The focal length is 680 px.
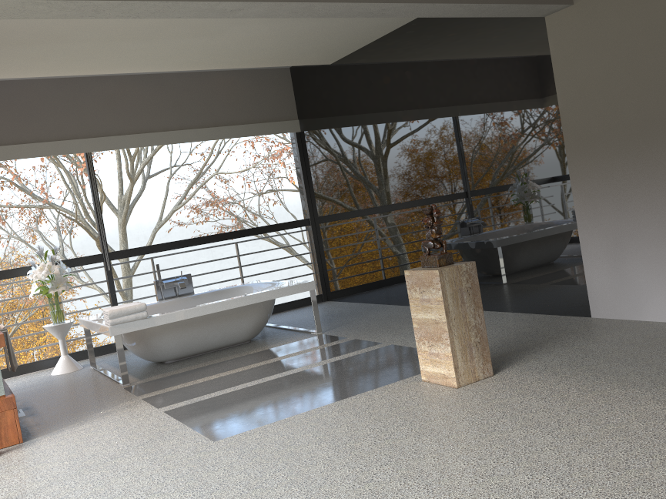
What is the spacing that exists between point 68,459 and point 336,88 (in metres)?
5.17

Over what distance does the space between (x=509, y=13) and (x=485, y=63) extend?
90 centimetres

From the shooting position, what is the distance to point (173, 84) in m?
7.77

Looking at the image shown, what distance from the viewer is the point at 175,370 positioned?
19.3 ft

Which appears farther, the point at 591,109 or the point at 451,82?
the point at 451,82

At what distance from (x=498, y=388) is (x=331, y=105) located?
189 inches

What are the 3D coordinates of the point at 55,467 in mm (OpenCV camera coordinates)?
(-1511, 1189, 3707)

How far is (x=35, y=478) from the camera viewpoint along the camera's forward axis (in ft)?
11.7

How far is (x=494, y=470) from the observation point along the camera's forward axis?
2788 mm

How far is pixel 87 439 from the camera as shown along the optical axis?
417 cm

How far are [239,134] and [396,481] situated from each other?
5987 millimetres

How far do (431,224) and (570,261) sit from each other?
1795 mm

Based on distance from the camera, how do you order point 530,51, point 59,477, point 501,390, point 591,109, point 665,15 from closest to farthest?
1. point 59,477
2. point 501,390
3. point 665,15
4. point 591,109
5. point 530,51

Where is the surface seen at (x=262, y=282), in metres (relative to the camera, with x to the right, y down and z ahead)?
(-0.74, 0.35, 7.18)

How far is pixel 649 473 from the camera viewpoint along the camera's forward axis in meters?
2.55

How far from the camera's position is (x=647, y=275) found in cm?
483

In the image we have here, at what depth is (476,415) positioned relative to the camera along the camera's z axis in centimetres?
348

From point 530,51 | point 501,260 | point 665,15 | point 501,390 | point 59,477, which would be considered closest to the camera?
point 59,477

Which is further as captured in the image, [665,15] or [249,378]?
[249,378]

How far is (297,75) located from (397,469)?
249 inches

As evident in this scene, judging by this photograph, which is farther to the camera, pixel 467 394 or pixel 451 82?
pixel 451 82

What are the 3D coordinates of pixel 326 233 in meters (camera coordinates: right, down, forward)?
(-0.09, -0.20, 8.49)

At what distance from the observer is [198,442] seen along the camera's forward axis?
3.76m
